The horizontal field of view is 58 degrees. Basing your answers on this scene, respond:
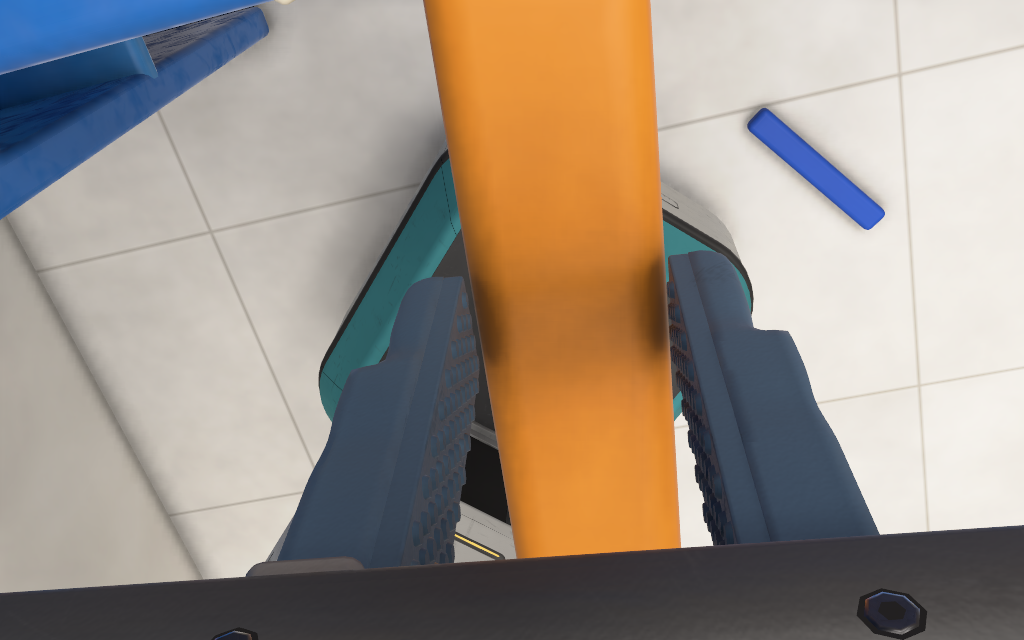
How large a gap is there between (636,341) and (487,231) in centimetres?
3.3

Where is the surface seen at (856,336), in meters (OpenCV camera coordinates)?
(0.527, 0.025, 1.408)

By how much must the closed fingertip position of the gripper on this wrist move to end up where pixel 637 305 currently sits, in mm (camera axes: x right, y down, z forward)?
(11, -1, -4)

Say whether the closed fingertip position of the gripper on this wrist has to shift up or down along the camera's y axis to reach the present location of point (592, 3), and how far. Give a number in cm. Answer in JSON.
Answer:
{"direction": "up", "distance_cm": 4.5}

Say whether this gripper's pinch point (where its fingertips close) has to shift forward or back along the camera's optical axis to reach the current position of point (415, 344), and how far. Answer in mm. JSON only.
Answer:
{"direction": "back", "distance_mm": 24}

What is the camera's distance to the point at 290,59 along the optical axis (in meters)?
1.258

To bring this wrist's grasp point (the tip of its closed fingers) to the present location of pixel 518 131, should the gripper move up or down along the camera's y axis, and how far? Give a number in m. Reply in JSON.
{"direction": "up", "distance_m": 0.029}

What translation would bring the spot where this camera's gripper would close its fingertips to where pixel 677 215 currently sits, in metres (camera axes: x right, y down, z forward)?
(0.198, -0.130, 0.994)

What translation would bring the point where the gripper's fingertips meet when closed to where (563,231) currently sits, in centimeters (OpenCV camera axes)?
(-0.2, -1.4, -1.1)

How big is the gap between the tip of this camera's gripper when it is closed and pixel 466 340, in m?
0.021

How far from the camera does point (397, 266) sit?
1146 mm

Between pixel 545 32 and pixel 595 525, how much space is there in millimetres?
95

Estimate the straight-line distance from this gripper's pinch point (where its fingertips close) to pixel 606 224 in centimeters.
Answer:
2.0

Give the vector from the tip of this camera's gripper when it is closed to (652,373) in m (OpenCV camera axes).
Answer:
(0.015, 0.011, 0.003)

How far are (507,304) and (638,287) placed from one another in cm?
2.3

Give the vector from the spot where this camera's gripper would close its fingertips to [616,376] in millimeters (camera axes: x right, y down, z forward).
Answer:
(8, 11, 2)

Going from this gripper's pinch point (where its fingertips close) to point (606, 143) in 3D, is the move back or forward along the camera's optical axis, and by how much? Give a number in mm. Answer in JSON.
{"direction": "back", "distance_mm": 19}

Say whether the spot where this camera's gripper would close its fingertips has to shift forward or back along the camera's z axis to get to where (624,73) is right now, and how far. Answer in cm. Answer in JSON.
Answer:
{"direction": "back", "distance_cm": 2.3}

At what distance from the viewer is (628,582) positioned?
73 mm

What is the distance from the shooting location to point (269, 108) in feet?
4.240
